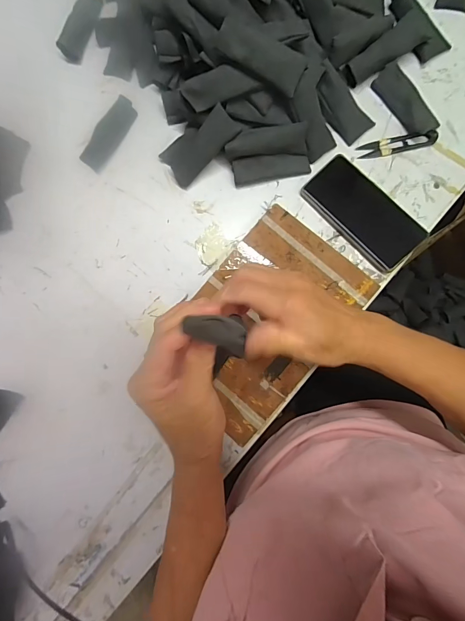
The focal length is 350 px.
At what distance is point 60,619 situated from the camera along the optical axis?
0.464m

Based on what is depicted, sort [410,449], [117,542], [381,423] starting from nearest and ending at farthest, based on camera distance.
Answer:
1. [410,449]
2. [381,423]
3. [117,542]

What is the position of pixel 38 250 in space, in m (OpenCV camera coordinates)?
(-0.285, -0.089, 0.516)

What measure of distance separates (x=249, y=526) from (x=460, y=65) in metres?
0.614

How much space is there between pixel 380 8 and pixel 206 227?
1.250ft

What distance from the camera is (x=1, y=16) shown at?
0.562m

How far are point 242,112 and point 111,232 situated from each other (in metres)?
0.240

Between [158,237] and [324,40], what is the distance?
13.38 inches

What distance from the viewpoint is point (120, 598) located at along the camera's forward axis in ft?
1.498

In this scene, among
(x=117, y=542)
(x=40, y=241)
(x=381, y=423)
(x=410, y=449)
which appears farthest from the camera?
(x=40, y=241)

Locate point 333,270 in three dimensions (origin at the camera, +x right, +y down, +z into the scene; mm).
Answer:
(131, -51, 455)

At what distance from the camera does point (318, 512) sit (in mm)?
286

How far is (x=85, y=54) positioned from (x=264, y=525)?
0.666 meters

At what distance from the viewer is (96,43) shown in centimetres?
53.1

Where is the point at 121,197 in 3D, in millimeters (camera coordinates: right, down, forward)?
(-160, -163, 507)

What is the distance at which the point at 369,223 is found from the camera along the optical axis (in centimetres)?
46.3

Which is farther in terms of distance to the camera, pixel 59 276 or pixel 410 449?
pixel 59 276

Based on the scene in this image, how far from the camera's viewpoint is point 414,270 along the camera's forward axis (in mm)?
946

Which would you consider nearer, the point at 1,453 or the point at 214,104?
the point at 214,104

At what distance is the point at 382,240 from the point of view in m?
0.456

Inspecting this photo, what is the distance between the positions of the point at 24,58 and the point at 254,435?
2.174 ft

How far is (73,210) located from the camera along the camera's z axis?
512mm

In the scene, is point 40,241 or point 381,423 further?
point 40,241
